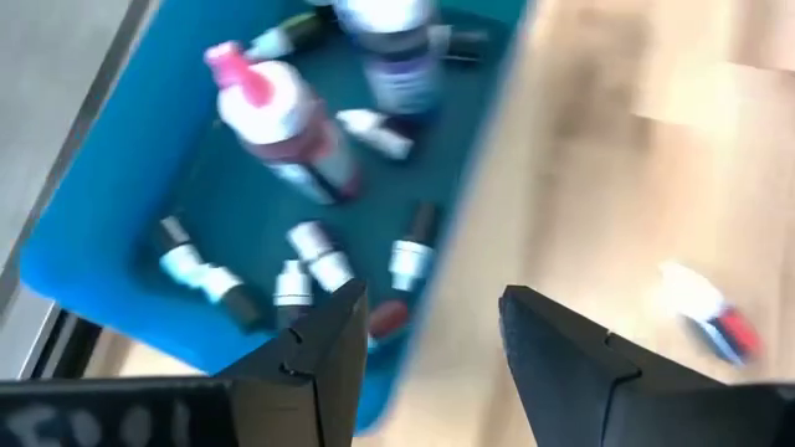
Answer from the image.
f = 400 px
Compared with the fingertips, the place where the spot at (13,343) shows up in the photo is lower.
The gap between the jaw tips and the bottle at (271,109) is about 9.2cm.
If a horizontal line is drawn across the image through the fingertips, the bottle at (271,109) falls above it.
